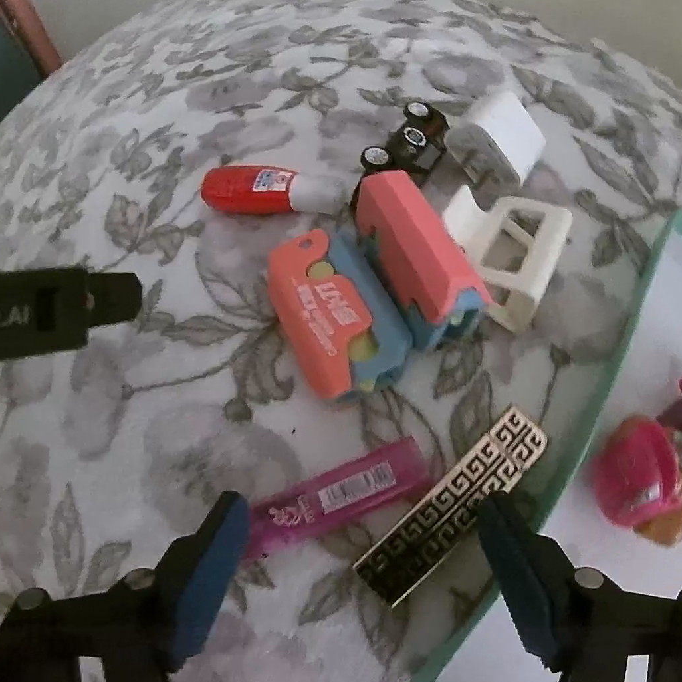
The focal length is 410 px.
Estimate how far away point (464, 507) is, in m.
0.126
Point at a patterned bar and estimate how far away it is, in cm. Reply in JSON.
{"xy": [422, 540], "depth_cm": 12.5}
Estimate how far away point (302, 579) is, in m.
0.138
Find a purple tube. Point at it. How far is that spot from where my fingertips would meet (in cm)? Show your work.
Where the fingertips would meet: at (365, 501), depth ≈ 12.9 cm
Purple tube: at (319, 506), depth ≈ 13.5 cm
Ahead = object depth - fingertip depth = 13.5 - 12.9 = 0.6 cm
Right of the fingertips ≈ -1.6 cm
Down from the fingertips ≈ 0.4 cm
Straight-line distance = sqrt(ahead^2 + right^2 + down^2) = sqrt(0.6^2 + (-1.6)^2 + 0.4^2) = 1.8 cm
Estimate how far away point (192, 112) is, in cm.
23.1
